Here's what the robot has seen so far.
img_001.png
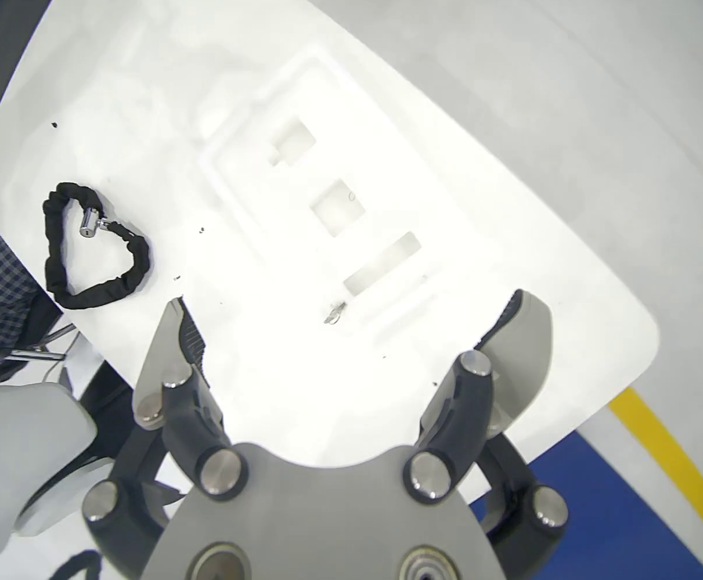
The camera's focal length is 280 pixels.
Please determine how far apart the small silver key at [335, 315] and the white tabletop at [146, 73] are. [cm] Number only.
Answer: 42.4
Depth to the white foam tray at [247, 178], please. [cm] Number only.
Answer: 31.9
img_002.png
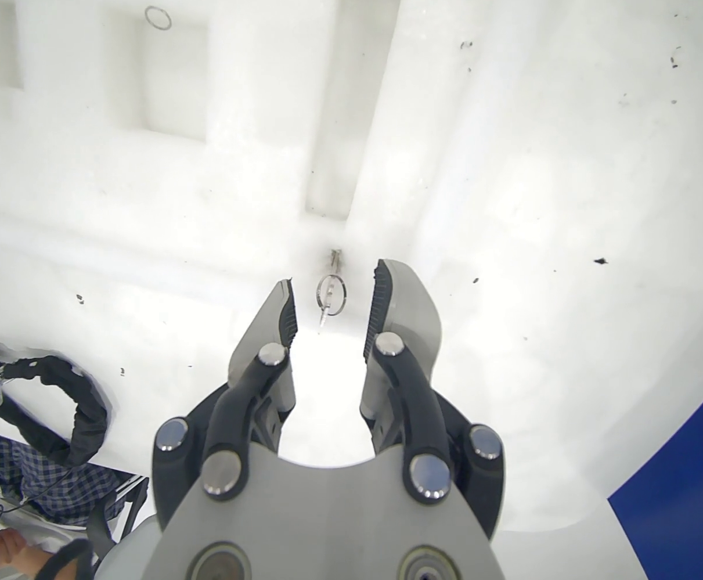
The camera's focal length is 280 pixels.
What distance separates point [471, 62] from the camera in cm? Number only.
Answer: 11.0
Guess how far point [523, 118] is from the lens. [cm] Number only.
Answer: 13.7
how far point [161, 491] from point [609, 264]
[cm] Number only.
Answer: 24.7
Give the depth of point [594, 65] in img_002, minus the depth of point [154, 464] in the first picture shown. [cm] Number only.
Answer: 4.8
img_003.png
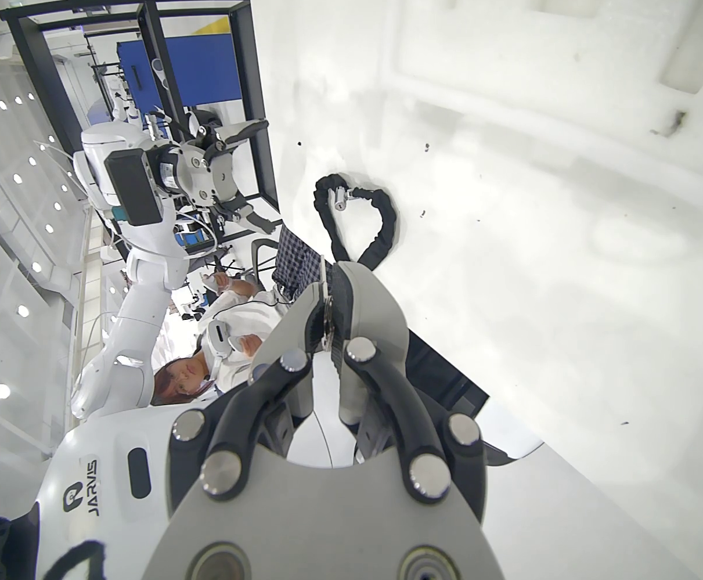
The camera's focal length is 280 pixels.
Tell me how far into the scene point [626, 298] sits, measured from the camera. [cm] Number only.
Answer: 23.4
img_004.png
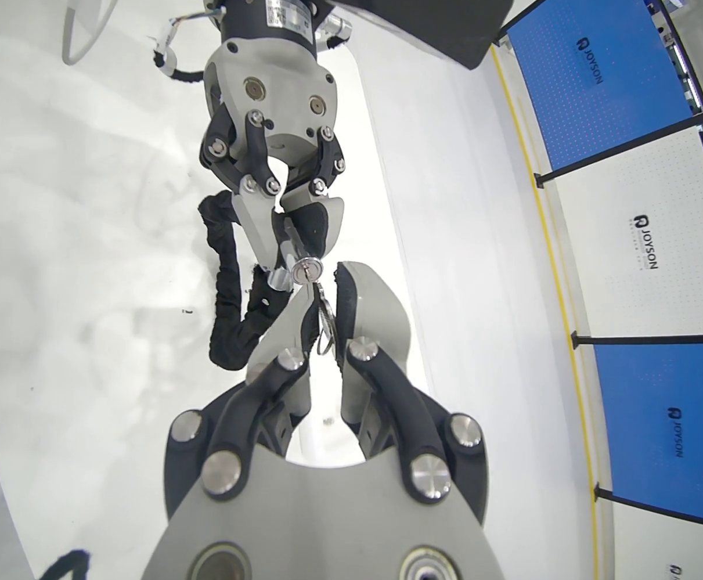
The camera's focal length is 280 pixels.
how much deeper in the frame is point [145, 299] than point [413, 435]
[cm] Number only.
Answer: 24.8
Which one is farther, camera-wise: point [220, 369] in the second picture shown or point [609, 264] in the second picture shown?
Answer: point [220, 369] in the second picture shown
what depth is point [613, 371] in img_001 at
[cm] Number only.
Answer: 33.7
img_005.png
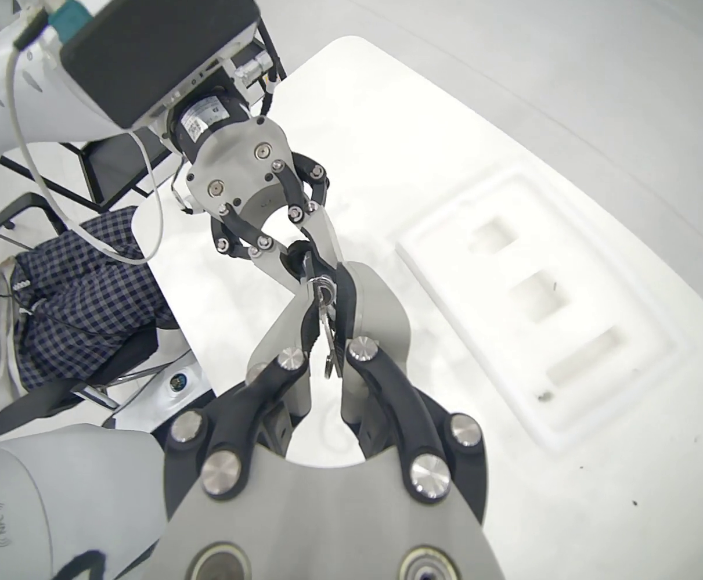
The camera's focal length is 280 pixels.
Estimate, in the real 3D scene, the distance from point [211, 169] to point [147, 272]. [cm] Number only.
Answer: 53.3
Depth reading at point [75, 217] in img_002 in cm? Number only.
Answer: 14.3
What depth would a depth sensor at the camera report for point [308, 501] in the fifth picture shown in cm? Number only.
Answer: 5.4
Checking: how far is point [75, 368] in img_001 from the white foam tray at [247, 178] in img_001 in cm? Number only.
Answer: 90.5
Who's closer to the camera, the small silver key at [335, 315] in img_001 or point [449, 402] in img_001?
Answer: point [449, 402] in img_001
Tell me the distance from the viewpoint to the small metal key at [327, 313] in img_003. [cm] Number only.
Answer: 11.5
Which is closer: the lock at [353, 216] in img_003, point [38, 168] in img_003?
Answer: lock at [353, 216] in img_003
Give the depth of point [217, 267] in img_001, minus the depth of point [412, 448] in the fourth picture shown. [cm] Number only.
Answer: 31.7
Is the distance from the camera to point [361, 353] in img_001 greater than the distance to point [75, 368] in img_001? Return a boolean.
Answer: False
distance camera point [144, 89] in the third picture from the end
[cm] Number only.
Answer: 159.4
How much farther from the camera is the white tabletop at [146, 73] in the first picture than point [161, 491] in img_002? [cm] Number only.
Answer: 27.9
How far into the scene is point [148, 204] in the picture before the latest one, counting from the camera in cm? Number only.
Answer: 32.1
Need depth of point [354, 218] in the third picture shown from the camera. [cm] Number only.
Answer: 50.1
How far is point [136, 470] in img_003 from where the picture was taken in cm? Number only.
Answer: 34.1
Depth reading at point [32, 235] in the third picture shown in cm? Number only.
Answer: 379.9
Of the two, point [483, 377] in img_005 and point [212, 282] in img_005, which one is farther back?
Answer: point [212, 282] in img_005
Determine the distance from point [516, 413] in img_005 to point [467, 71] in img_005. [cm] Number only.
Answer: 139.3
